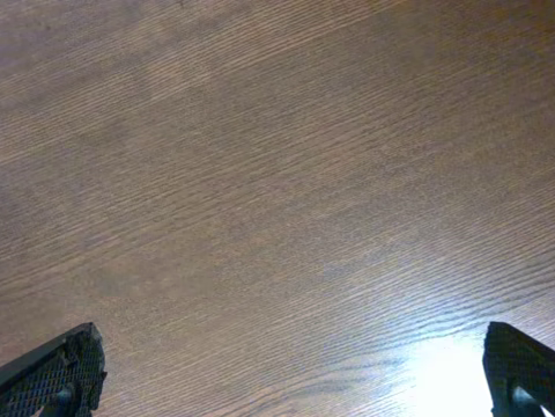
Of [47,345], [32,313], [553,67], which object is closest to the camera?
[47,345]

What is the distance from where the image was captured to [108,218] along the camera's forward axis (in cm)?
30.2

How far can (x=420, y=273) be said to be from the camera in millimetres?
307

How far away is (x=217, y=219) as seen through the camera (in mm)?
305

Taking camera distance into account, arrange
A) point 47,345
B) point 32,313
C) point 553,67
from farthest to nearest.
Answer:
point 553,67 > point 32,313 > point 47,345

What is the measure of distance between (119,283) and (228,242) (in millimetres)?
92

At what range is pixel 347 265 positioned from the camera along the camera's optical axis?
1.004ft

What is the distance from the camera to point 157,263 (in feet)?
0.990

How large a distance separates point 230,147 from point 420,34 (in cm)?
19.0

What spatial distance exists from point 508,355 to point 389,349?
237 millimetres

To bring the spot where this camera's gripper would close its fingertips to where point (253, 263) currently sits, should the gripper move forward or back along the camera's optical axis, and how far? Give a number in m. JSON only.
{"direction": "forward", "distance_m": 0.209}

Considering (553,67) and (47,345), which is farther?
(553,67)

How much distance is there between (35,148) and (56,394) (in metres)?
0.284

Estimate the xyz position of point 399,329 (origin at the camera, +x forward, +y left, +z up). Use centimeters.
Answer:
(30.4, -10.0, -9.9)

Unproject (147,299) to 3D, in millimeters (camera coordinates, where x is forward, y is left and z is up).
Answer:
(300, 103, -72)

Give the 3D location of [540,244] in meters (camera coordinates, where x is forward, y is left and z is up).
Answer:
(0.312, -0.223, -0.031)

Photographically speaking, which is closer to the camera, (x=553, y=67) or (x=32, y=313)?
(x=32, y=313)

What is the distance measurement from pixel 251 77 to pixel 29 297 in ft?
0.822

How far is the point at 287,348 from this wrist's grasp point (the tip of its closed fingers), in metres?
0.220

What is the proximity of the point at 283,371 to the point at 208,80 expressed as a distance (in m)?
0.244

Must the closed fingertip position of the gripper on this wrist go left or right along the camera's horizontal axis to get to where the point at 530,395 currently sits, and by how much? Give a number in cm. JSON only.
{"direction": "right", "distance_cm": 5.1}

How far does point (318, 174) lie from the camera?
0.309 metres

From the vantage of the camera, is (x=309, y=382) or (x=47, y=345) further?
(x=309, y=382)

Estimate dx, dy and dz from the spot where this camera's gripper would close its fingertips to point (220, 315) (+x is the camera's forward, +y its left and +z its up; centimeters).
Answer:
(20.6, 4.7, -5.1)

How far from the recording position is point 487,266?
1.014 feet

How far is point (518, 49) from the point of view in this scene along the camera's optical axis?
321 millimetres

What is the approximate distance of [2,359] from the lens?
29.4 centimetres
